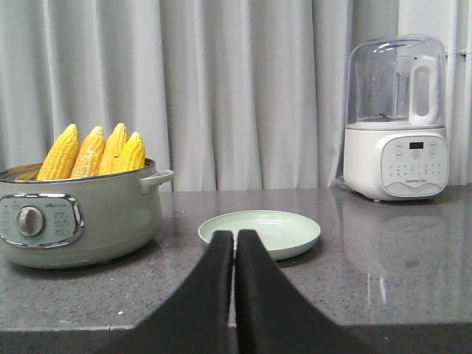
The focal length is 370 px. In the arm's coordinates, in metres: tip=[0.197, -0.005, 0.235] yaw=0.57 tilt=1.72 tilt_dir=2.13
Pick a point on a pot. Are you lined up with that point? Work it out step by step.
Pot: pixel (71, 223)
Spot straight below the gripper: below the picture
Gap right in the picture ≈ -0.217 m
Gap up in the picture ≈ 0.351 m
Picture right, in the arm's axes = (cos(yaw), sin(yaw)) = (cos(0.57), sin(0.57)) = (0.842, 0.540)
Picture up, in the arm's axes = (-sin(yaw), cos(yaw)) = (-0.540, 0.842)
Move = gap right * picture right + gap up * picture up = -0.217 * (0.842, 0.540) + 0.351 * (-0.540, 0.842) = (-0.372, 0.178) m
Goal = tip + move = (0.197, -0.005) + (-0.372, 0.178) = (-0.175, 0.173) m
Distance to move = sqrt((-0.372)^2 + 0.178^2) = 0.412 m
Lined up (within 0.02 m)? 0.412 >= 0.02, so no
